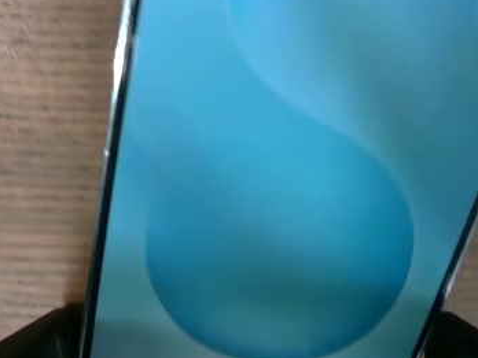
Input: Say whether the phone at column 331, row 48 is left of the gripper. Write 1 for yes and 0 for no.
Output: 0
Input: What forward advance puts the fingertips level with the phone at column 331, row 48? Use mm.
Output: The fingertips would draw even with the phone at column 331, row 48 after a forward move of 5 millimeters.
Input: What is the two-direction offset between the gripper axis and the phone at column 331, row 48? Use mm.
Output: To line the gripper up with the phone at column 331, row 48 in its own frame, it should move 13 millimeters right and 59 millimeters up.
